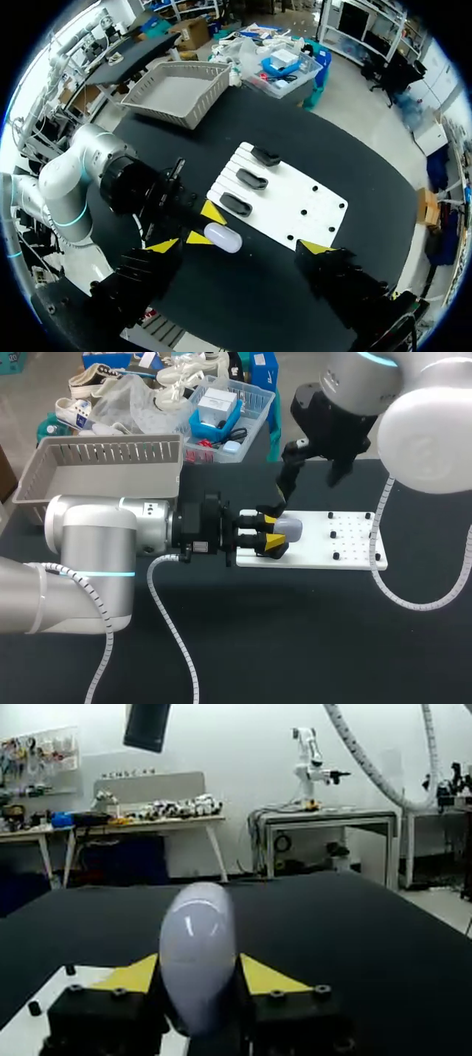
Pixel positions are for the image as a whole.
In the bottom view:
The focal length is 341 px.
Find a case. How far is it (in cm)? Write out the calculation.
Position in the image: (197, 947)
Edges: (158, 958), (236, 958)
Size in pixels = 236 - 158 = 78 px
True size ≈ 2.3 cm
Depth = focal length × true size / size in pixels = 341 × 2.3 / 78 = 10.1 cm
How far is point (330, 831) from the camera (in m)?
3.123
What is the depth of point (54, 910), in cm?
57.6
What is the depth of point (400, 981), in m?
0.273
